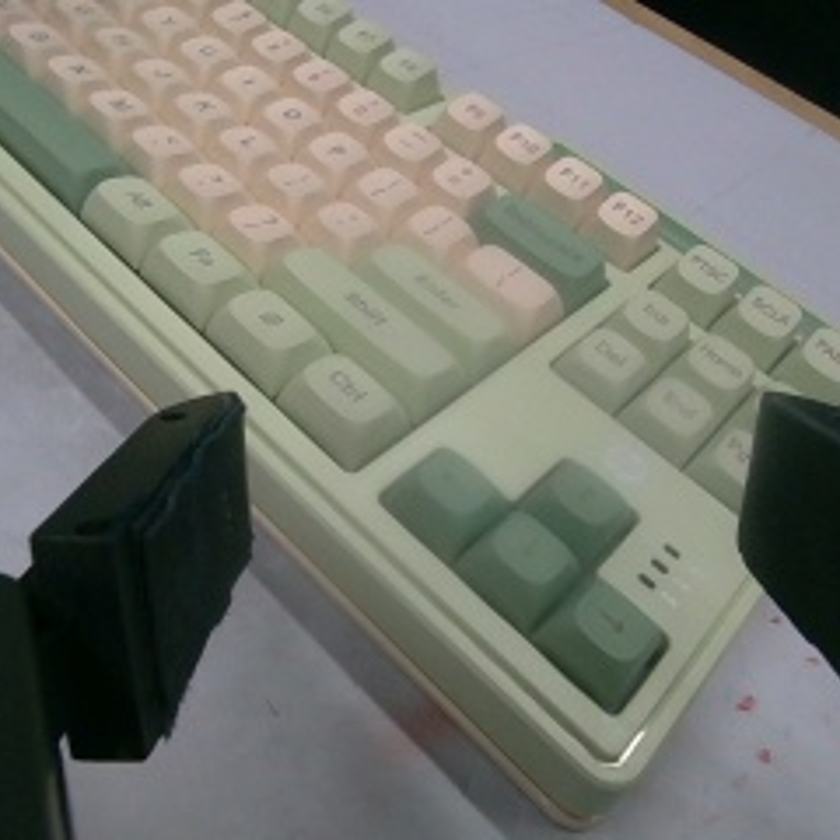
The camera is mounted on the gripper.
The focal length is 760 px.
Prompt: narrower than 3 centimeters, one of the arrow keys? Yes or no?
Response: Yes

Prompt: Guess how far the arrow keys is from the lens. Measure in centimeters.
Response: 13.9

